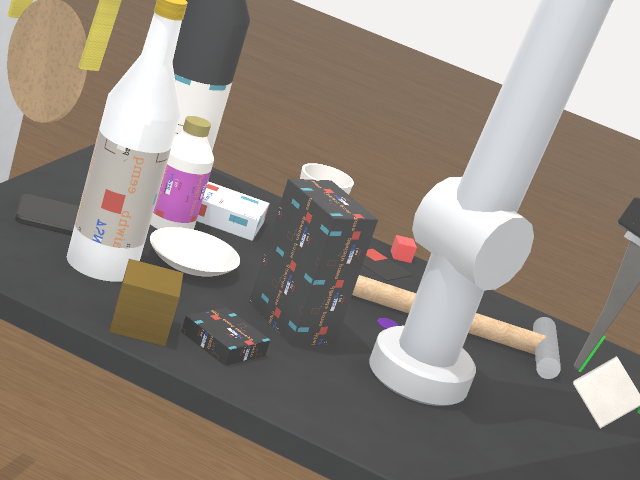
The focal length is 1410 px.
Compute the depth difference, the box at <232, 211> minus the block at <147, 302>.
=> About 0.3 m
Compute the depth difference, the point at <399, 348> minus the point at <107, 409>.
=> About -1.3 m
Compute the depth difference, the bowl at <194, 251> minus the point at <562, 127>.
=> About -4.1 m
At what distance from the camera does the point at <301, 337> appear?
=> About 1.5 m
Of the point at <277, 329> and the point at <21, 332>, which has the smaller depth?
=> The point at <277, 329>
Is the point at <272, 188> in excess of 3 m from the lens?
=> Yep
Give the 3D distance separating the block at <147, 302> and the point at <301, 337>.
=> About 0.2 m
